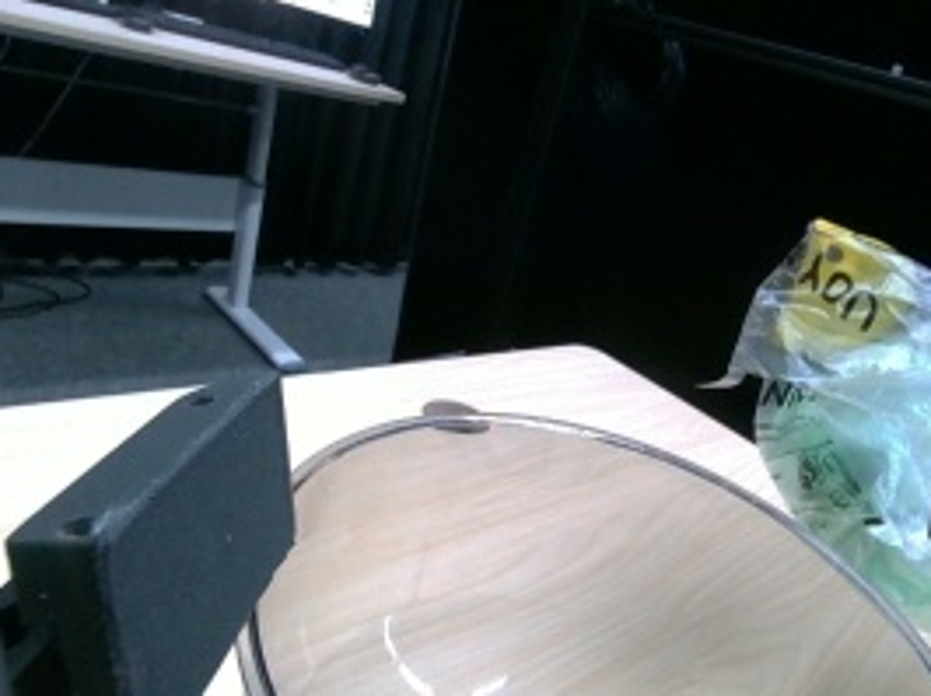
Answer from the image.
| the yellow tag @ (852, 299)_width (inches) | 1.7 |
